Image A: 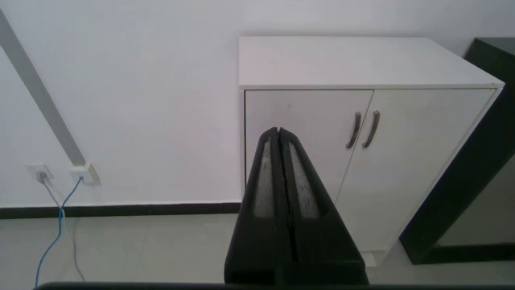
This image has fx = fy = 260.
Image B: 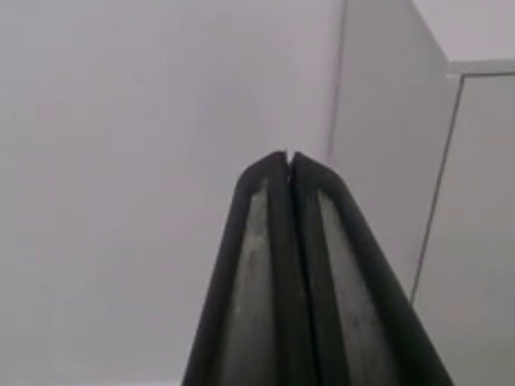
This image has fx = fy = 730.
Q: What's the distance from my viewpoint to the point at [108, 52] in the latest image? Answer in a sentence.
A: The camera is 675 mm from the point at [108, 52] in the latest image.
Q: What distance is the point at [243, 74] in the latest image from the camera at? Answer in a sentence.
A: I'd say 707 mm.
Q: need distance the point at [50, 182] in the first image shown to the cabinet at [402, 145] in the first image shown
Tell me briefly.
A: Somewhere around 1123 mm.
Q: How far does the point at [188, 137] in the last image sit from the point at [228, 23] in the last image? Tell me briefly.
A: Somewhere around 130 mm.
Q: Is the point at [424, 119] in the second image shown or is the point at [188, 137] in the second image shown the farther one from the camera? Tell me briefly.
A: the point at [188, 137] in the second image shown
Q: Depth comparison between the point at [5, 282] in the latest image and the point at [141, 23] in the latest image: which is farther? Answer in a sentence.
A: The farther one is the point at [5, 282] in the latest image.
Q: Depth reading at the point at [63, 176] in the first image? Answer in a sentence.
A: It's about 924 mm away.
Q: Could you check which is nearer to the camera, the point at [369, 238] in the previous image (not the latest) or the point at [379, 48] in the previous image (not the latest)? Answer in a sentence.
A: It looks like the point at [379, 48] in the previous image (not the latest) is nearer.
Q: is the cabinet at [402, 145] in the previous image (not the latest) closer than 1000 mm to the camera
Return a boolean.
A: True
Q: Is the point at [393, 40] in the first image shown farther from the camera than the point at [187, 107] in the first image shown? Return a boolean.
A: False
